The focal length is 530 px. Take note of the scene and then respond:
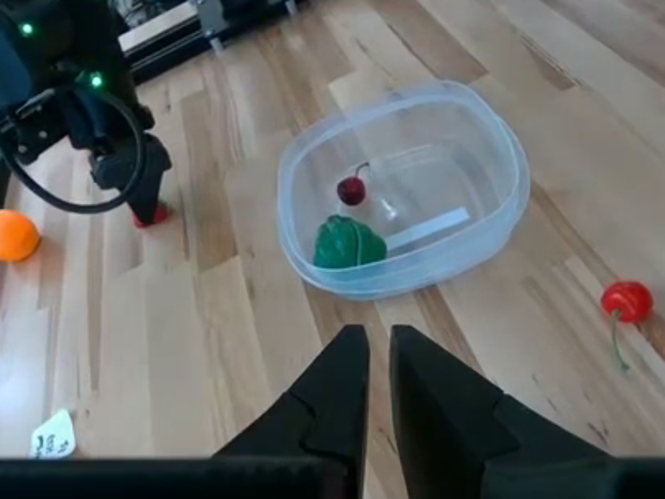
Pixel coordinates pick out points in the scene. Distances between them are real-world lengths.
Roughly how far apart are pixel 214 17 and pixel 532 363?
586 millimetres

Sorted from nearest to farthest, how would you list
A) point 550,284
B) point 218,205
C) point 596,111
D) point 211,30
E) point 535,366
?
point 535,366
point 550,284
point 596,111
point 218,205
point 211,30

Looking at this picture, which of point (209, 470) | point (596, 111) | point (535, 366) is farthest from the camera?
point (596, 111)

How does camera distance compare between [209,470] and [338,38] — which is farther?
[338,38]

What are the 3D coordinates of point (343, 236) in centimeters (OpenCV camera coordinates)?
(0.7, -0.9, 35.7)

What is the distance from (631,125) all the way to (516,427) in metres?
0.386

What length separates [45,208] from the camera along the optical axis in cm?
59.2

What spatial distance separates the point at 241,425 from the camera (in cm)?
34.4

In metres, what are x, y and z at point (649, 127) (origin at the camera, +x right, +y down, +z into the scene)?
(0.224, -0.086, 0.374)

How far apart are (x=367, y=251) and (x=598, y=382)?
0.158 m

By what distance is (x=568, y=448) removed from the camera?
5.9cm

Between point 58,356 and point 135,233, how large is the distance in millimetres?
131

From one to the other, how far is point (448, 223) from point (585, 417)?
0.522 ft

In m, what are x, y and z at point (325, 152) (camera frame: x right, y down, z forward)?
(-0.006, -0.081, 0.450)

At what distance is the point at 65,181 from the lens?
0.614 meters

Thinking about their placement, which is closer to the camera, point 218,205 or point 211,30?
point 218,205

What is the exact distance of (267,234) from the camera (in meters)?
0.444

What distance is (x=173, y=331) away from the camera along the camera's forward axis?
1.358 feet

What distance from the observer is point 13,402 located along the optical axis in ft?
1.393

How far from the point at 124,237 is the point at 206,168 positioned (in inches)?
4.06

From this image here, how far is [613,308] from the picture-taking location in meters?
0.295

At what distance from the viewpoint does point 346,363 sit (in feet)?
0.280

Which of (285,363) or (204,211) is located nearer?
(285,363)
